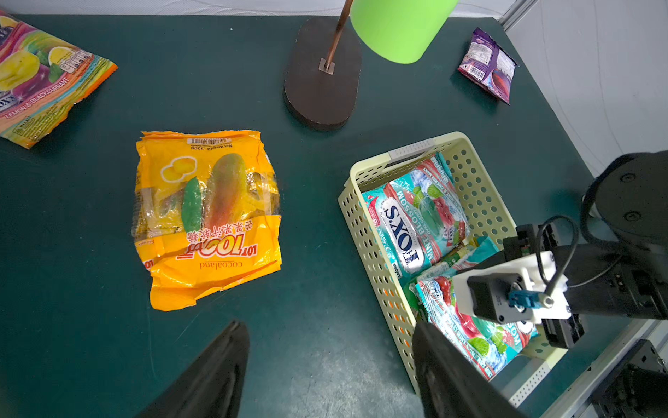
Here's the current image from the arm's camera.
- From this vantage point, how far off is the spot at pixel (x=310, y=24) (m)? Round it. Format: JSON
- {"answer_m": 0.40}
- 0.2 m — is the spot at pixel (x=453, y=196) closer than that to the camera? Format: JSON
- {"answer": false}
- Could you work out the distance between the spot at pixel (x=346, y=395) and the orange bag at (x=209, y=216) (m)? Round it. Format: JSON
- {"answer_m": 0.25}
- Camera distance of the orange bag at (x=209, y=216) (m)? Round it. Format: JSON
- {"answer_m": 0.26}
- camera to the spot at pixel (x=210, y=369) distance pls
Answer in m. Round it. Format: JSON
- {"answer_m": 0.07}
- Looking at this photo, is the spot at pixel (x=69, y=270) or the spot at pixel (x=462, y=162) farther from where the picture was taken? Format: JSON
- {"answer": "spot at pixel (x=462, y=162)"}
- Give me the range from the camera to the spot at pixel (x=346, y=395). Answer in m. Round it. Format: JSON
- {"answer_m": 0.29}
- depth from camera for the spot at pixel (x=521, y=378)
Answer in m. Round it. Format: JSON
- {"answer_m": 0.28}
